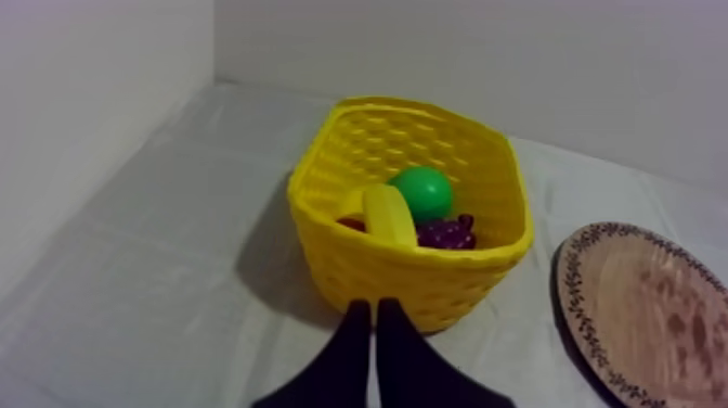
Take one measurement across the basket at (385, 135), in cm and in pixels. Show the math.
Physical span ~ 18.2 cm
Edge pixels: (289, 184), (530, 244)
Apparent span = sqrt((530 - 289)**2 + (244 - 184)**2) = 248 px
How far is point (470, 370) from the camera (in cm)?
32.3
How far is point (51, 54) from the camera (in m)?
0.303
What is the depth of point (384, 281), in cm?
28.7
